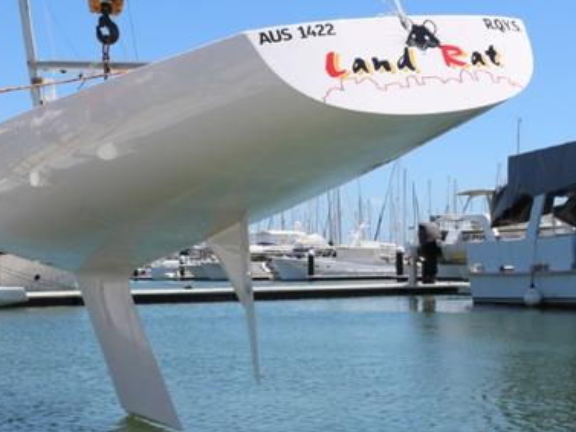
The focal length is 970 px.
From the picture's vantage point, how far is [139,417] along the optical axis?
1006 centimetres

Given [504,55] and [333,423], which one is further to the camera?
[333,423]

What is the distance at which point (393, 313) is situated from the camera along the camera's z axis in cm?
3124

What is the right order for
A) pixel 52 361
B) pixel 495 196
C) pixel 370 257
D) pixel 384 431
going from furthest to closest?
pixel 370 257, pixel 495 196, pixel 52 361, pixel 384 431

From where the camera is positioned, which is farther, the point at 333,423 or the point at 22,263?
the point at 22,263

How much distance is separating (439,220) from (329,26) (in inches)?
2375

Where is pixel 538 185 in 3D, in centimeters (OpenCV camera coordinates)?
(818, -100, 3133)

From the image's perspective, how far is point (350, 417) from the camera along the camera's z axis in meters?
10.6

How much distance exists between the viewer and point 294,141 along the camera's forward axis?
16.1 ft

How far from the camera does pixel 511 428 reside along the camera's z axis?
981 cm

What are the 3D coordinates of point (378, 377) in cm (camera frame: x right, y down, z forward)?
(134, 241, 1435)

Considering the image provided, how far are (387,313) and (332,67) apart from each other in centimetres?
2730

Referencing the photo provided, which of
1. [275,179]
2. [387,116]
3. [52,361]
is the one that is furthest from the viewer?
[52,361]

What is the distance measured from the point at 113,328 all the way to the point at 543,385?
6.71 m

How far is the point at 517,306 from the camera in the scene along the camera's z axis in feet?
104

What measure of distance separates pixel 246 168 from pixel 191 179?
0.35m

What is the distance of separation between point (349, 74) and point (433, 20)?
1.83 feet

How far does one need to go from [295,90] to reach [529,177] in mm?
28479

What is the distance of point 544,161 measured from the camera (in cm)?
3128

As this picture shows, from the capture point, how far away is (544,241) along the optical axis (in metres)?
31.0

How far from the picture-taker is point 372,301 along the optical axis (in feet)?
128

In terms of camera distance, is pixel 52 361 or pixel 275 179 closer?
pixel 275 179

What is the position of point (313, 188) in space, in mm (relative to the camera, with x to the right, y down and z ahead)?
(167, -175, 6193)
